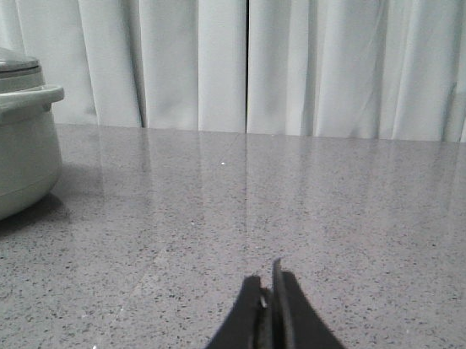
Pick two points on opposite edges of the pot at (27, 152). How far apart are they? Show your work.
Real size ~ 13.9 cm
Edges: (29, 56), (29, 205)
Apparent size = 205 - 56 = 149 px
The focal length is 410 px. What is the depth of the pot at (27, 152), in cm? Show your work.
Depth = focal length * real size / apparent size = 410 * 13.9 / 149 = 38.2 cm
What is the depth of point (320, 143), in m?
0.718
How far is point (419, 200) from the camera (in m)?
0.478
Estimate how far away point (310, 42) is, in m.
0.713
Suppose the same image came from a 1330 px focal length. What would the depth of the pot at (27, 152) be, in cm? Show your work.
Depth = focal length * real size / apparent size = 1330 * 13.9 / 149 = 124.1 cm
